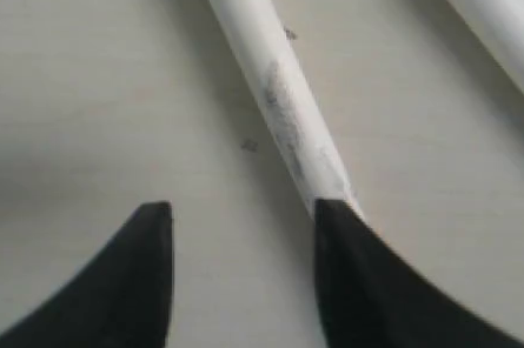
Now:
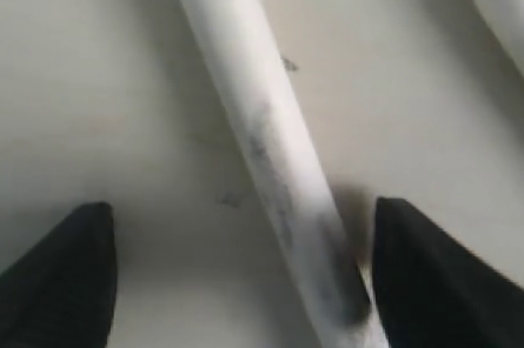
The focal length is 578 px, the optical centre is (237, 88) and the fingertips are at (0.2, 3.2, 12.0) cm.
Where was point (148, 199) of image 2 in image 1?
[186, 149]
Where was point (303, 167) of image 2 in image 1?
[305, 111]
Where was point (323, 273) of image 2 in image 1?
[326, 191]
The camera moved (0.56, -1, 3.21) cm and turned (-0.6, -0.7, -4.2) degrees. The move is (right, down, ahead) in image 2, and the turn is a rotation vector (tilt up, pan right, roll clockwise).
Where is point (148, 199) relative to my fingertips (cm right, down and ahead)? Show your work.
Same point in image 1: (186, 149)
Lens distortion: small
Without the rotation = (186, 149) rotated by (0.6, 0.7, 4.2) degrees = (189, 139)
Shift in y = 139 - 199 = -60 px
Pixels from centre = 139 - 88 = 51 px
Depth = (focal length · move down - pixels from centre · move ahead) / shift = (578 · (-1) - 51 · 3.21) / (-60) = (-578 - 163.71) / (-60) = -741.71 / (-60) = 12.4 cm
Right of the camera = (x - centre x) · depth / focal length = (148 - 237) · 12.4 / 578 = -1.9 cm
Down from the camera = (y - centre y) · depth / focal length = (199 - 88) · 12.4 / 578 = 2.4 cm
Offset = (right, down, depth) - fingertips = (-1.9, 2.4, 12.4) - (0.2, 3.2, 12.0) = (-2.1, -0.8, 0.4) cm
Would the fingertips close on that exact spot? maybe
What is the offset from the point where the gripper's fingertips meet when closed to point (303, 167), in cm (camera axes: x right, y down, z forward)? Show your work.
Same point in image 1: (305, 111)
Lens distortion: small
Without the rotation = (305, 111) rotated by (0.6, 0.7, 4.2) degrees = (310, 110)
Shift in y = 110 - 167 = -57 px
Pixels from centre = 110 - 88 = 22 px
Depth = (focal length · move down - pixels from centre · move ahead) / shift = (578 · (-1) - 22 · 3.21) / (-57) = (-578 - 70.62) / (-57) = -648.62 / (-57) = 11.4 cm
Right of the camera = (x - centre x) · depth / focal length = (303 - 237) · 11.4 / 578 = 1.3 cm
Down from the camera = (y - centre y) · depth / focal length = (167 - 88) · 11.4 / 578 = 1.6 cm
Offset = (right, down, depth) - fingertips = (1.3, 1.6, 11.4) - (0.2, 3.2, 12.0) = (1.1, -1.6, -0.6) cm
Would the fingertips close on that exact spot? maybe
